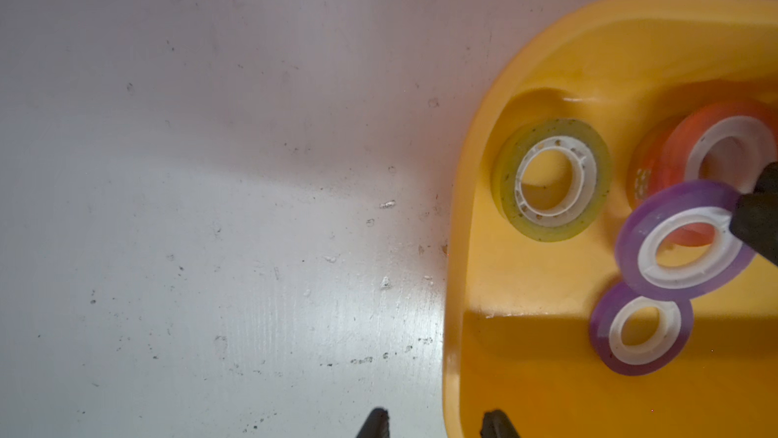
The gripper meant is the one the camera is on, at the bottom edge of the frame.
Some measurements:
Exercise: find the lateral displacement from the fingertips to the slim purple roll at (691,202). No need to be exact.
4 in to the right.

